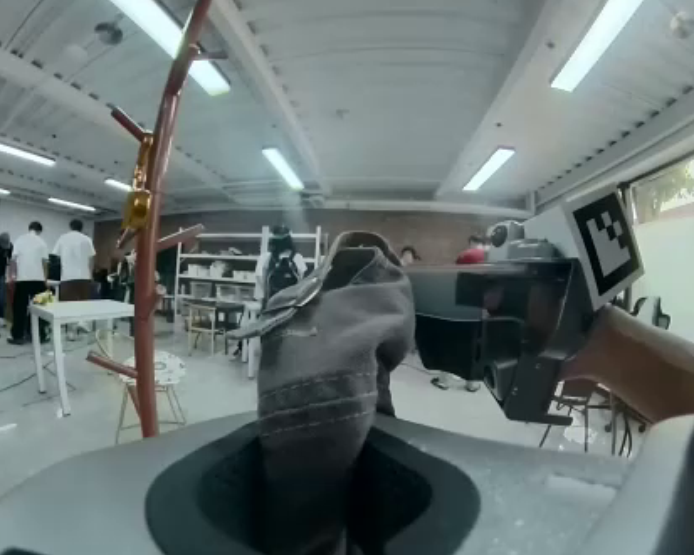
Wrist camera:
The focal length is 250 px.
Q1. Could you figure out which of the spot at pixel (x=110, y=135) and the spot at pixel (x=521, y=278) is farther away?
A1. the spot at pixel (x=110, y=135)

Q2. Could you figure out which of the spot at pixel (x=101, y=157) and the spot at pixel (x=244, y=52) is farther away?
A2. the spot at pixel (x=101, y=157)

Q3. Could you figure out which of the spot at pixel (x=518, y=327) and the spot at pixel (x=385, y=189) is farther away?
A3. the spot at pixel (x=385, y=189)

Q4. camera to the spot at pixel (x=215, y=170) distance pls
A4. 12.9 feet

Q5. Please determine how far apart the spot at pixel (x=518, y=327) and the spot at pixel (x=110, y=135) are.
A5. 14.3 feet

Q6. For the log: distance between the spot at pixel (x=521, y=278) and the spot at pixel (x=244, y=52)?
A6. 7.3 feet

